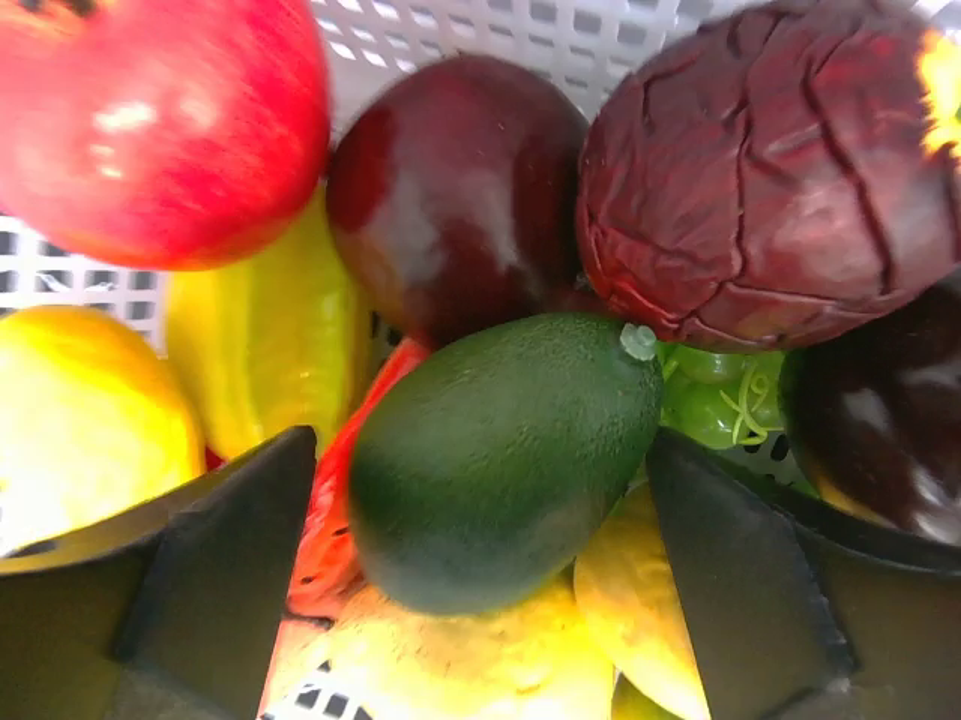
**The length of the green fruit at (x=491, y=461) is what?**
That's around 0.075 m.

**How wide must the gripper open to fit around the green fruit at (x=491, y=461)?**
It's about 0.051 m across.

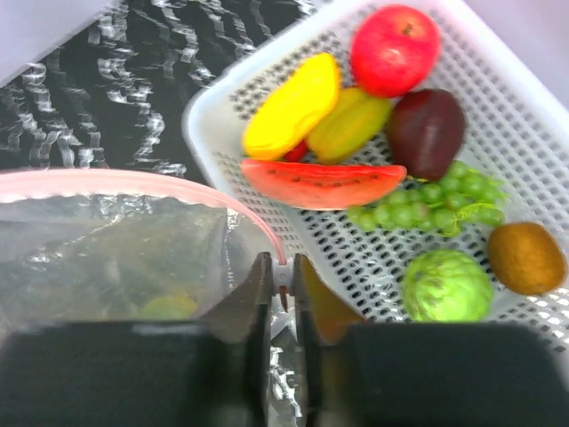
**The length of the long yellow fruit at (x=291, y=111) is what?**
That's around 0.118 m.

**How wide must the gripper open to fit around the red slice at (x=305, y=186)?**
It's about 0.043 m across.

